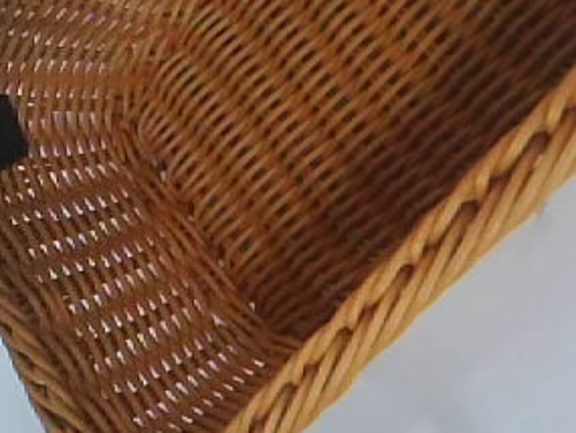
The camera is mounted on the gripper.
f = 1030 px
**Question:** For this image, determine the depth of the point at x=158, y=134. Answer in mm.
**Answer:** about 393 mm

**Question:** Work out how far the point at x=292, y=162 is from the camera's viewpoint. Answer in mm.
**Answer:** about 357 mm

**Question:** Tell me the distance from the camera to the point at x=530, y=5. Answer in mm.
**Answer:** about 303 mm

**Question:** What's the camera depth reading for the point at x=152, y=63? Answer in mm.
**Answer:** about 392 mm

